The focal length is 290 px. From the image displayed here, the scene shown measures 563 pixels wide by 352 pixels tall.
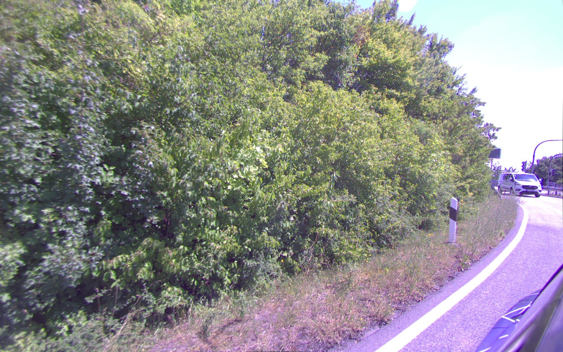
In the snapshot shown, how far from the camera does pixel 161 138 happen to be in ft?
9.90

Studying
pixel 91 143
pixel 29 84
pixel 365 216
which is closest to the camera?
pixel 29 84

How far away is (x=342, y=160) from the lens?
573cm

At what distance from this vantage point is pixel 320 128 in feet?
16.7

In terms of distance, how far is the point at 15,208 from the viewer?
7.48 ft

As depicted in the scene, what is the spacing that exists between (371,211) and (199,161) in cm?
484

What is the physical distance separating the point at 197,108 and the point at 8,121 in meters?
1.73

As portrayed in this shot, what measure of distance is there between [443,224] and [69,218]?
9603 millimetres

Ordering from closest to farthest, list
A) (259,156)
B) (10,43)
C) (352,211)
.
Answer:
(10,43)
(259,156)
(352,211)

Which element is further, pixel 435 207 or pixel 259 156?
pixel 435 207

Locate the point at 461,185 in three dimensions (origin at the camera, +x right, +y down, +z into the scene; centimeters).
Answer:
(670, 46, 1063)

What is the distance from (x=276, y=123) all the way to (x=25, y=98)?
13.9ft

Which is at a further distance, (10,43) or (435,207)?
(435,207)

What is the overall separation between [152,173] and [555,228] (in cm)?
1112

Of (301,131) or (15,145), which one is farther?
(301,131)

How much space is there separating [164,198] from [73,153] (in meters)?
1.06

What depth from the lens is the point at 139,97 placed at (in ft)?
9.88

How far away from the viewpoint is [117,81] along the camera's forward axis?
11.0 feet

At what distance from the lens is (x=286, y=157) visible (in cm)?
484

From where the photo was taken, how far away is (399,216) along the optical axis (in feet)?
19.3

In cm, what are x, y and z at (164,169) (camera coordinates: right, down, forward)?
(-121, -4, 312)

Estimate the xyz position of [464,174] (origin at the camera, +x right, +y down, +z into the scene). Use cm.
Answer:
(718, 9, 1121)

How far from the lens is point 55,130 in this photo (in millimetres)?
2688
